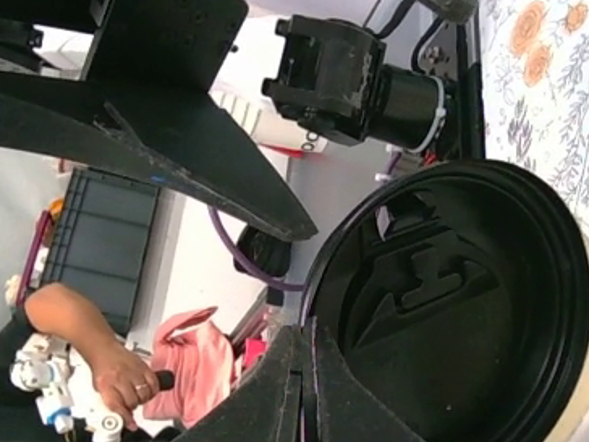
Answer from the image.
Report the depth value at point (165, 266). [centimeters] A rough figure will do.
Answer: 249cm.
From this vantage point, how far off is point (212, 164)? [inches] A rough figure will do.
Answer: 8in.
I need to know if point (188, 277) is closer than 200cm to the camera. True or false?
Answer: False.
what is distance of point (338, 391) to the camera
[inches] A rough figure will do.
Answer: 4in.
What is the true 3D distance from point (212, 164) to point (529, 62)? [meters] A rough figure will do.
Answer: 0.30m.
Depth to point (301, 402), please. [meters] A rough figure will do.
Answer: 0.10m.
